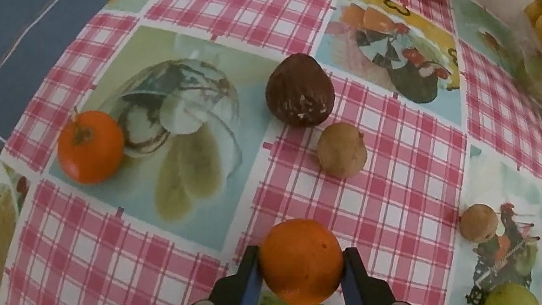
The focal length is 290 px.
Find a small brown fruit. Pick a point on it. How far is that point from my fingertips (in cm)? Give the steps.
Where the fingertips would meet: at (297, 253), depth ≈ 13.1 cm
Small brown fruit: at (340, 148), depth ≈ 13.1 cm
Ahead = object depth − fingertip depth = 13.1 − 13.1 = 0.0 cm
Right of the fingertips ≈ 2.0 cm
Down from the fingertips ≈ -4.9 cm
Straight-line distance = √(ahead² + right² + down²) = √(0.0² + 2.0² + (-4.9)²) = 5.3 cm
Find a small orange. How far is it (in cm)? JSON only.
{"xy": [299, 253], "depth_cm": 10.2}
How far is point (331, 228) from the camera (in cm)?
14.0
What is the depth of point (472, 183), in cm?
16.7
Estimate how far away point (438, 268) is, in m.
0.15
